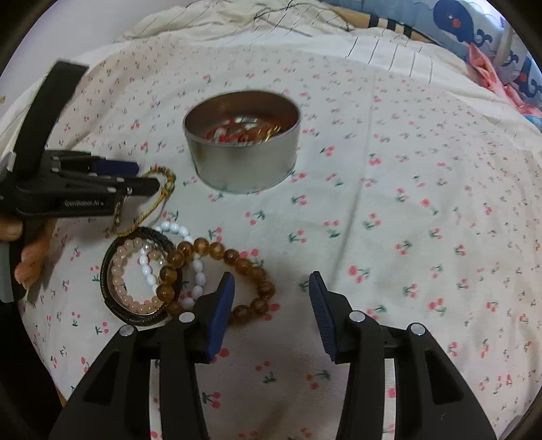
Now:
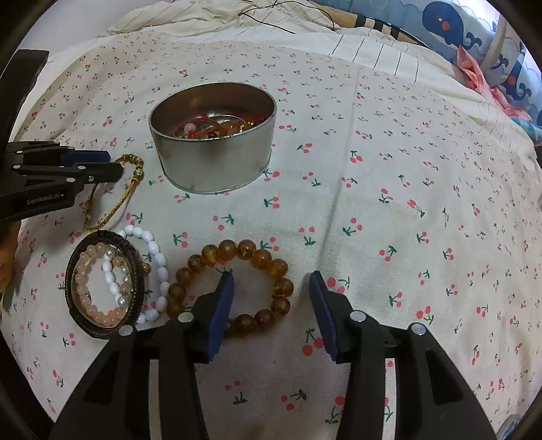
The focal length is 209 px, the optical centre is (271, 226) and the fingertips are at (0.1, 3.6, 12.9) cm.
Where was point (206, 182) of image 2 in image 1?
[237, 183]
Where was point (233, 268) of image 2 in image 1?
[264, 259]
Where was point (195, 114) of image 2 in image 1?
[224, 119]
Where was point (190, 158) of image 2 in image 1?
[222, 161]
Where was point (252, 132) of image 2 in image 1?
[279, 138]
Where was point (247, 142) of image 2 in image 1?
[274, 147]
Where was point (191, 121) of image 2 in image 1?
[221, 126]
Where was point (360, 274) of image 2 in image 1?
[379, 265]
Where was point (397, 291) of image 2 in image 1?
[411, 282]
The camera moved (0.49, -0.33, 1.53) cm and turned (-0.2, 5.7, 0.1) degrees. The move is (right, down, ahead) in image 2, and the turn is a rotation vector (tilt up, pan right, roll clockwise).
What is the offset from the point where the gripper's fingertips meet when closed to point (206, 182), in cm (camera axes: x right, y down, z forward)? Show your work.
Match in image 1: (237, 183)
Lens distortion: too large to triangulate
Depth by eye ≈ 14.2 cm
Right of the camera ≈ -4.7 cm
Down from the camera ≈ -3.1 cm
Offset = (right, down, depth) - fingertips = (-4.7, -3.1, 14.2) - (0.1, 3.6, 12.9) = (-4.8, -6.7, 1.3) cm
Between the fingers? no
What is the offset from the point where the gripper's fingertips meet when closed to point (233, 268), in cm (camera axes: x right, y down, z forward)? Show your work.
Match in image 1: (264, 259)
Lens distortion: too large to triangulate
Depth by eye ≈ 12.5 cm
Right of the camera ≈ -2.4 cm
Down from the camera ≈ 2.6 cm
Offset = (right, down, depth) - fingertips = (-2.4, 2.6, 12.5) - (0.1, 3.6, 12.9) = (-2.5, -1.0, -0.4) cm
Between the fingers? maybe
